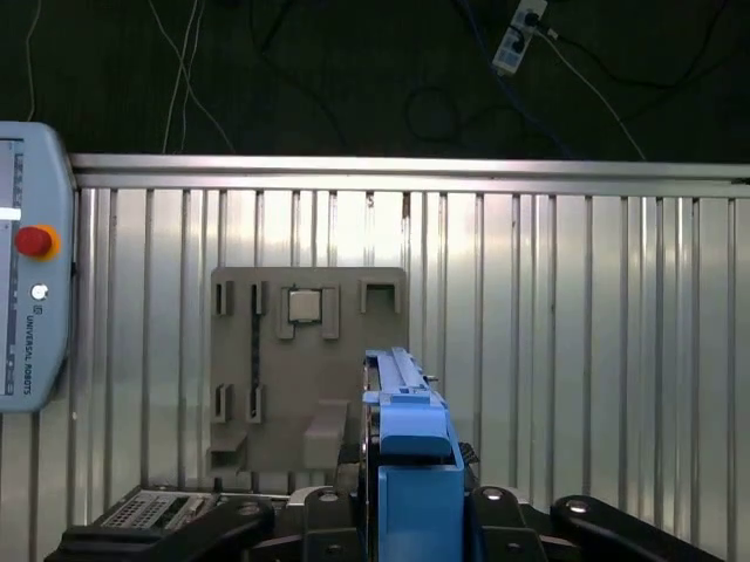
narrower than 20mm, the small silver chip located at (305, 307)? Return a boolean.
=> False
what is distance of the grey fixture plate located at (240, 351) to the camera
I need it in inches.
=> 19.4in
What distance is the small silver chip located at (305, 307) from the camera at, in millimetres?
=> 486mm
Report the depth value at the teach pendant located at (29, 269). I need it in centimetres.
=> 46.8cm
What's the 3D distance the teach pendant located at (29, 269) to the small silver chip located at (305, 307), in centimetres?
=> 28.2cm
